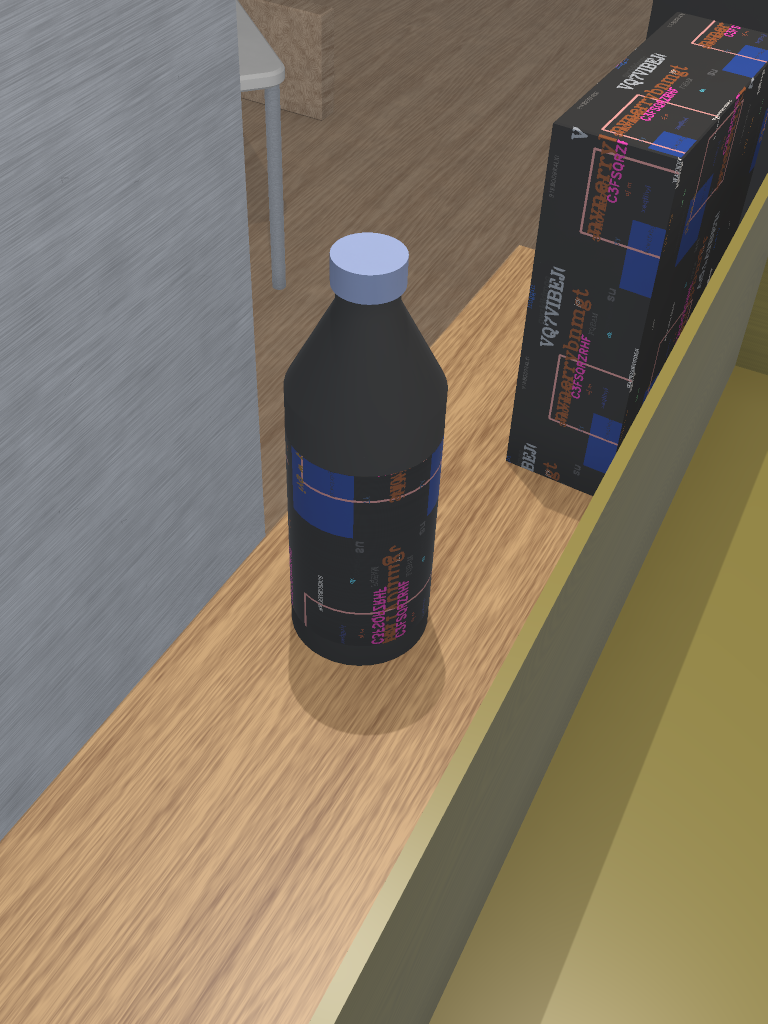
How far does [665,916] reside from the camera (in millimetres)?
474

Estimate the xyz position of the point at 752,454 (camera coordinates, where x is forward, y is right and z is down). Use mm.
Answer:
(680, 214, -33)

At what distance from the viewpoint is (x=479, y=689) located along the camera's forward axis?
0.556 metres

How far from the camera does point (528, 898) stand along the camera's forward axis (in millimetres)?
477

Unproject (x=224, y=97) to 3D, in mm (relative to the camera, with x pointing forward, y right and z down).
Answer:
(875, -119, -309)

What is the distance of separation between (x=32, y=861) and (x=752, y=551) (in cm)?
38.9

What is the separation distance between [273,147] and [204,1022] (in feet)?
6.452

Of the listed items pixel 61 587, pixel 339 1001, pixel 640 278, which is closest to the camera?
pixel 339 1001

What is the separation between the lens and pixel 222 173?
0.909 m

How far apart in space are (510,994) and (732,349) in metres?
0.392

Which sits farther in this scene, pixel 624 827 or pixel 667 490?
pixel 667 490

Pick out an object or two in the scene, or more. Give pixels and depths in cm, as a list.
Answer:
- bottle [363,462]: 47.2 cm

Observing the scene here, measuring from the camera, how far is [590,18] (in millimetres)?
3491

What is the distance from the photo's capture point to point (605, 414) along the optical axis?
0.614 meters

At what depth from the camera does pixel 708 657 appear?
571 millimetres

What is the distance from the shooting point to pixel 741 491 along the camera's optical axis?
0.657 metres

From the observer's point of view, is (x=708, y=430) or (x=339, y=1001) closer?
(x=339, y=1001)

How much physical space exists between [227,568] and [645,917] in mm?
755
